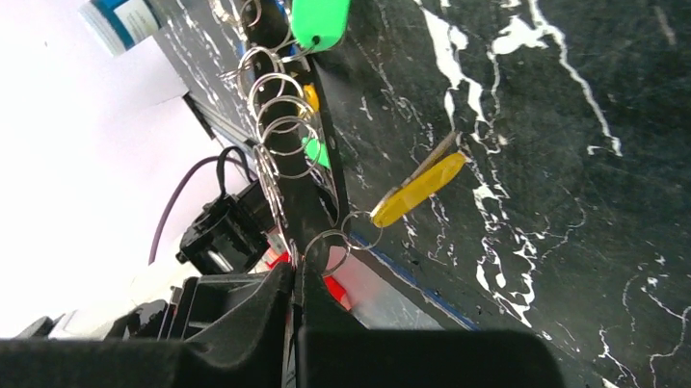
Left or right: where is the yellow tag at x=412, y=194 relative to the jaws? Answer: right
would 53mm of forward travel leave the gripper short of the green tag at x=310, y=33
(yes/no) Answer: Yes.
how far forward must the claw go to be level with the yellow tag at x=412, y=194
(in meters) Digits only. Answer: 0.038
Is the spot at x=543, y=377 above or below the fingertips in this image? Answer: Below.
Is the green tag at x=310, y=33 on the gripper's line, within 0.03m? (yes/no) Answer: No.
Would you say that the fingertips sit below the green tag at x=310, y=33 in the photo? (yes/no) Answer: Yes.
